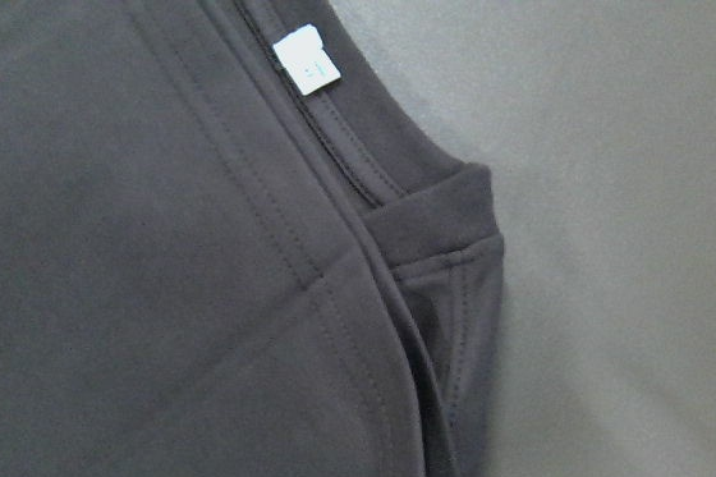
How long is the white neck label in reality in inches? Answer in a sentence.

The overall length of the white neck label works out to 0.8 in.

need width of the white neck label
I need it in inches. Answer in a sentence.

Edge to edge, the white neck label spans 0.5 in.

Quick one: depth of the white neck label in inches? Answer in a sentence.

From where the picture was taken, the white neck label is about 6.8 in away.

